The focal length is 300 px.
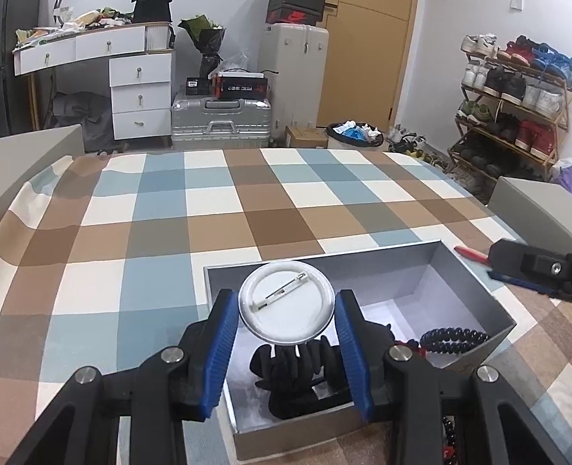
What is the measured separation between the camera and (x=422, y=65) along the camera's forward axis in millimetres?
1907

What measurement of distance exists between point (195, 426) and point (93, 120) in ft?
6.182

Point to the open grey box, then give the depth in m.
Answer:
(383, 253), 0.205 m

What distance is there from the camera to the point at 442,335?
165 mm

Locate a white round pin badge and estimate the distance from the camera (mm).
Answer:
[286,301], 128 mm

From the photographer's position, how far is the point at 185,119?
1.257 meters

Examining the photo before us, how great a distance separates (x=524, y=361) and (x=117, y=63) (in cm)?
175.2

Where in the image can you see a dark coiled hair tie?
(456, 340)

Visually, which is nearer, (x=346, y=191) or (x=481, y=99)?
(x=346, y=191)

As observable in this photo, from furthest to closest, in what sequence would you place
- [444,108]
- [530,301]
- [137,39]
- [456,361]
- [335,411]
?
[444,108] > [137,39] > [530,301] > [456,361] > [335,411]

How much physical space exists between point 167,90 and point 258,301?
5.140ft

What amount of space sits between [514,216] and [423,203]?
0.208 meters

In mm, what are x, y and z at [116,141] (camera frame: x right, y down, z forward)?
(-981, -518, 1474)

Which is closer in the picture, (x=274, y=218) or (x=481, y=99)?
(x=274, y=218)

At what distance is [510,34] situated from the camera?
1.091 m

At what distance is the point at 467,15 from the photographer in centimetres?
134.6

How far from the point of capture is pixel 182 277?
0.244 metres

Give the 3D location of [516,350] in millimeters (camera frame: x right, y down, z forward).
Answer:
(216, 112, 202)

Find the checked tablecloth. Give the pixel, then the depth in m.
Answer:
[237,209], 0.341 m

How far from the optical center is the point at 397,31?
1.832 metres

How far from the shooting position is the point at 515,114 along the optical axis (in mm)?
1184
